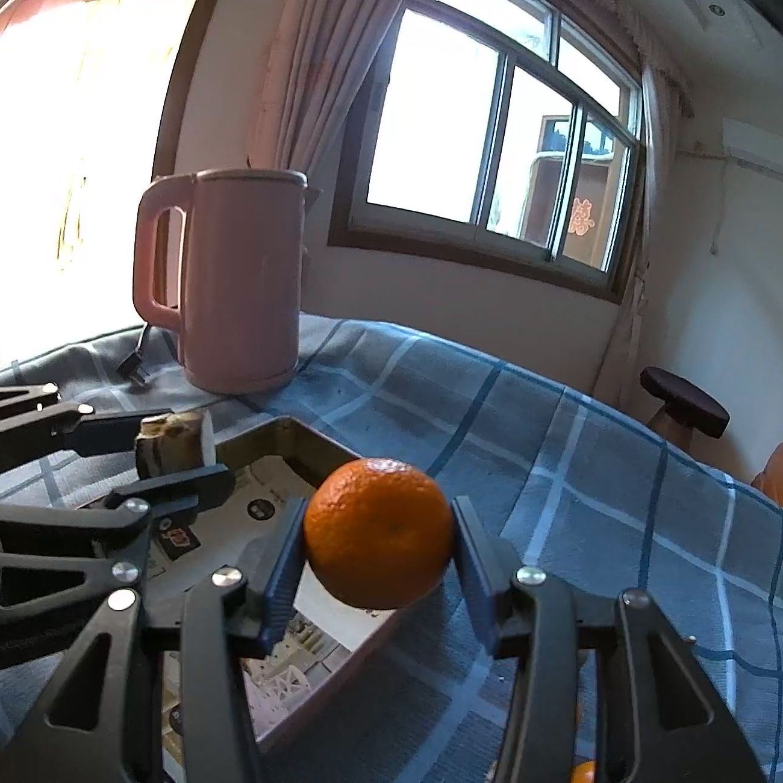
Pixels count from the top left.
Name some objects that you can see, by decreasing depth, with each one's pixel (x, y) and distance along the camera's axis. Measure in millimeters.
black round stool: [686, 408]; 1390 mm
pink electric kettle: [235, 321]; 333 mm

